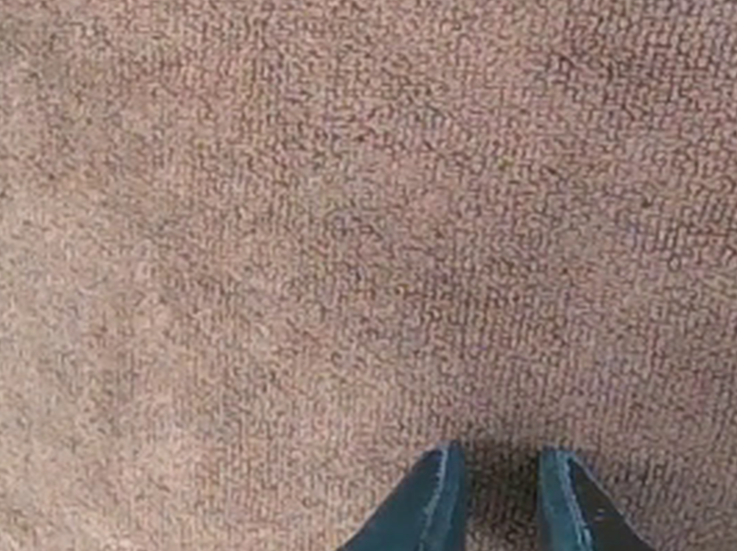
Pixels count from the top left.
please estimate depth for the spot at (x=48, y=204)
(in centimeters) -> 16.5 cm
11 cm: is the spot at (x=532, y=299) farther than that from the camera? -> yes
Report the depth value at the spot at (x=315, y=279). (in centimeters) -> 15.1 cm
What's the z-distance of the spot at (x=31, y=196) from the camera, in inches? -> 6.5 in
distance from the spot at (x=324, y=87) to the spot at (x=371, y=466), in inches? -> 2.1 in
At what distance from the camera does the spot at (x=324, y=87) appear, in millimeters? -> 141 mm
